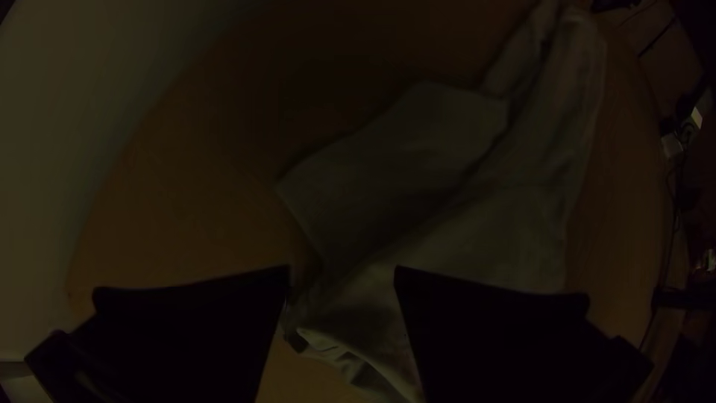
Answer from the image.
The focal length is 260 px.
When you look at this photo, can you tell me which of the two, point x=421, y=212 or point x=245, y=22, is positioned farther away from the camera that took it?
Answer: point x=245, y=22
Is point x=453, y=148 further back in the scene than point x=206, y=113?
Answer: no
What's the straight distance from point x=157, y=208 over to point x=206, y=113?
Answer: 11.3 centimetres
